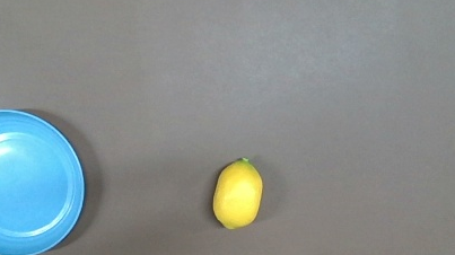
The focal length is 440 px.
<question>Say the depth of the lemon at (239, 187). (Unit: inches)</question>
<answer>20.8 inches</answer>
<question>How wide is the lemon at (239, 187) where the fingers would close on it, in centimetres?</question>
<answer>5.5 centimetres</answer>
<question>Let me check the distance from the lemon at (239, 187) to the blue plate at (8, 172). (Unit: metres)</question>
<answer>0.312 metres</answer>
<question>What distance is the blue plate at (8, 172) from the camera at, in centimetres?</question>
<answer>58.3 centimetres</answer>
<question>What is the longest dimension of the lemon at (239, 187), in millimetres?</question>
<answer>91 millimetres</answer>
